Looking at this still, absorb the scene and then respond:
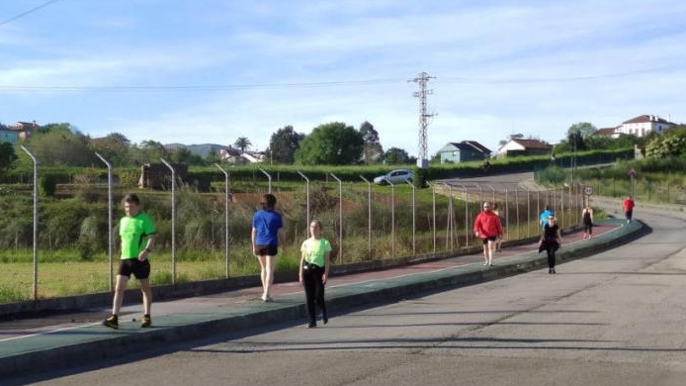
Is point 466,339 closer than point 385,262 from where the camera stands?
Yes

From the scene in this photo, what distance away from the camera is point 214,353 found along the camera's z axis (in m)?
10.3

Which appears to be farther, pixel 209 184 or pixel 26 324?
pixel 209 184

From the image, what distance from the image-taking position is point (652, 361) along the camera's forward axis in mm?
9602

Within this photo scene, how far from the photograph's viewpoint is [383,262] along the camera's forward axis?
23.7m

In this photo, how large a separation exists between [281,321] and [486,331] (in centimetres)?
327

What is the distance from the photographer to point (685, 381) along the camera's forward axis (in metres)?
8.61

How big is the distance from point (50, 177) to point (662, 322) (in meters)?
29.0

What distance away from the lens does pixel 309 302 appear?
12.3 m

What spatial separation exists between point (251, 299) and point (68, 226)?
16487 millimetres

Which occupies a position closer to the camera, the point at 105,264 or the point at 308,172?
the point at 105,264

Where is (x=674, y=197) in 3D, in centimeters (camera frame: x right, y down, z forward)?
(2593, 35, 7039)

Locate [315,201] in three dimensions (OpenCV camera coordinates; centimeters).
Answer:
(-97, 30, 3202)

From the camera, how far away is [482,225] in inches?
888

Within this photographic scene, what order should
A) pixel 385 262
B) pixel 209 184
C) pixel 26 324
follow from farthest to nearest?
pixel 209 184 > pixel 385 262 > pixel 26 324

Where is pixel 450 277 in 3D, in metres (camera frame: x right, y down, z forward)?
(2.37, 1.87, 19.85)

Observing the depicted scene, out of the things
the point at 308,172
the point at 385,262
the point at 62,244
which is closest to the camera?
the point at 385,262

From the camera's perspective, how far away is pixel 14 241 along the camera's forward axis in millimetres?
29699

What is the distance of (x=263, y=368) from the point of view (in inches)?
362

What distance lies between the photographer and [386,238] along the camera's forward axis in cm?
2611

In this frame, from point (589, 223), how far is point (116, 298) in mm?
29969

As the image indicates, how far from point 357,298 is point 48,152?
29548mm

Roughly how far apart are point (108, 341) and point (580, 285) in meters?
11.0
